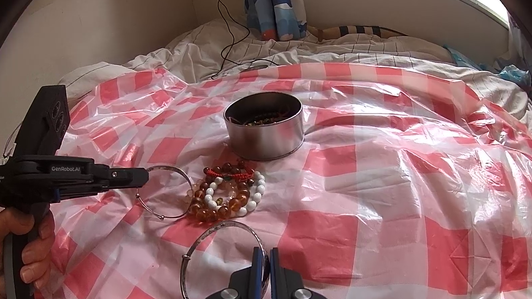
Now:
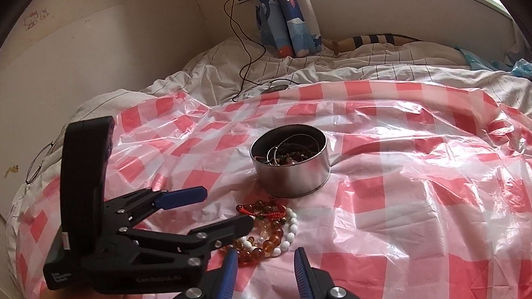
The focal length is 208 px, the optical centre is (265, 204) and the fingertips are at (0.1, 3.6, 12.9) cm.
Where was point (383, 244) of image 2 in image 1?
[353, 205]
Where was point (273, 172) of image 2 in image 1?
[245, 133]
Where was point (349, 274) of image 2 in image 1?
[317, 232]
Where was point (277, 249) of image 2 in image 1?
[243, 209]
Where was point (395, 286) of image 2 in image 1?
[367, 247]
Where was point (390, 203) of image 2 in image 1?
[361, 168]
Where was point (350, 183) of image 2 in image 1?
[322, 150]
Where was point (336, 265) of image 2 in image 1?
[303, 222]
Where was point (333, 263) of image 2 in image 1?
[300, 221]
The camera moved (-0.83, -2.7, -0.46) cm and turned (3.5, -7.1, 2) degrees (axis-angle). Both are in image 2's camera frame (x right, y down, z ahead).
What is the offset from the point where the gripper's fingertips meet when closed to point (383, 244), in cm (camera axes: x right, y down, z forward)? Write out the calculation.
In image 1: (353, 205)
Lens distortion: too large to triangulate
Depth ≈ 15.4 cm
Right of the camera ≈ 10.0 cm
Down from the camera ≈ 3.5 cm
From the fingertips = (right, down, depth) - fingertips = (10.0, 3.5, 15.4) - (0.1, 3.6, 12.9) = (9.9, -0.1, 2.5) cm
Would the fingertips close on that exact spot? no
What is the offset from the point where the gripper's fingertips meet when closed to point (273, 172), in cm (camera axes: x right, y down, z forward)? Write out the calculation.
In image 1: (245, 133)
Lens distortion: too large to triangulate
Depth ≈ 23.1 cm
Right of the camera = (x - centre x) * depth / focal length = (273 - 265) * 23.1 / 208 = 0.9 cm
Down from the camera = (y - centre y) * depth / focal length = (172 - 204) * 23.1 / 208 = -3.6 cm
From the fingertips = (right, down, depth) - fingertips = (0.9, -3.6, 23.1) - (0.1, 3.6, 12.9) = (0.8, -7.2, 10.2) cm
Would the fingertips close on that exact spot? no
